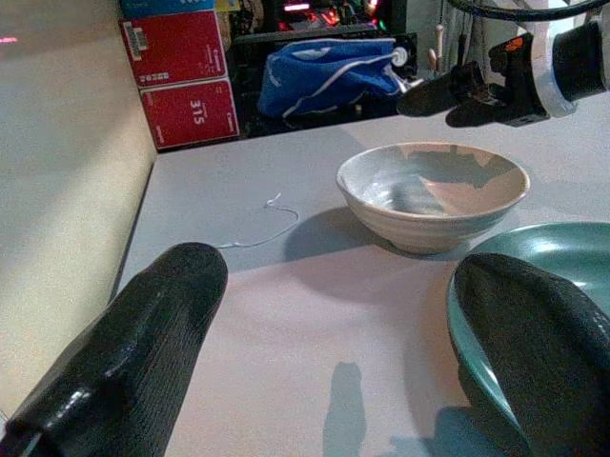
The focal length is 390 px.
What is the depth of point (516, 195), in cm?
30.2
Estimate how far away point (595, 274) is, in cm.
27.6
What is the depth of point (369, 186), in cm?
38.5
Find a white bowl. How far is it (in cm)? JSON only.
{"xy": [426, 195], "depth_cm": 39.3}
